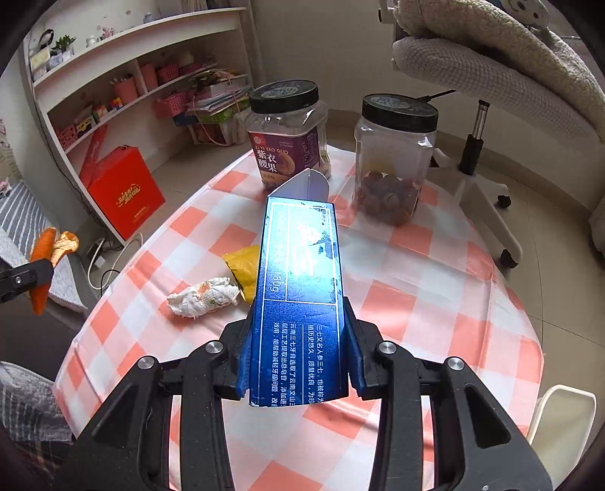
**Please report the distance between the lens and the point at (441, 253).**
0.267 metres

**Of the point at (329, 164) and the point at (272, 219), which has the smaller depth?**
the point at (272, 219)

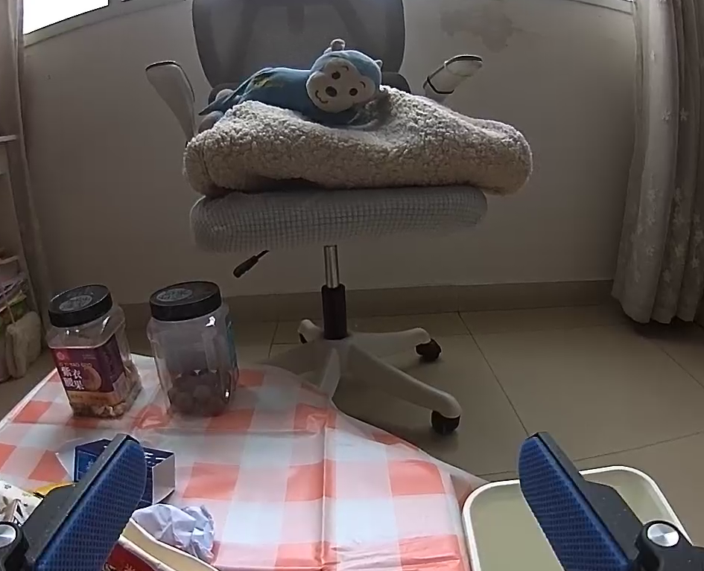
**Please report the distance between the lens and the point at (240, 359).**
1.265 metres

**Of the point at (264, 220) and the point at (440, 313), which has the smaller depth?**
the point at (264, 220)

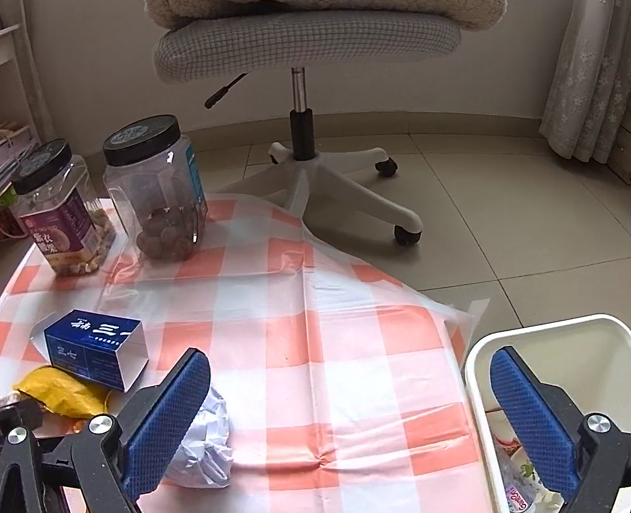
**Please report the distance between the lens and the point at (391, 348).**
0.302 metres

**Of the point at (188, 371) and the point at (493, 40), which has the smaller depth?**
the point at (188, 371)

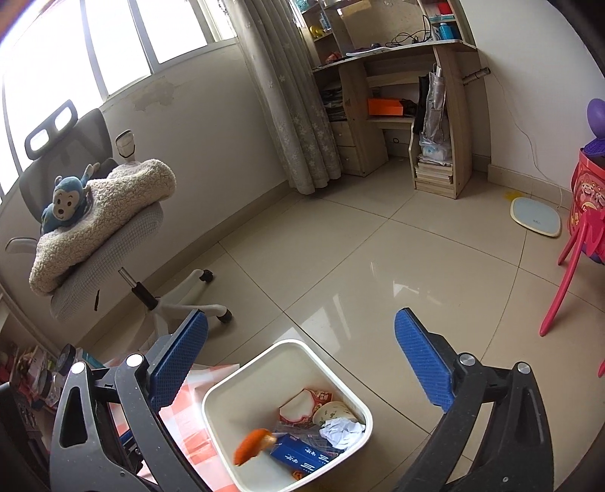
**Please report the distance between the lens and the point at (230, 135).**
1.186 metres

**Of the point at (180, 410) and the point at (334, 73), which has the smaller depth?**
the point at (180, 410)

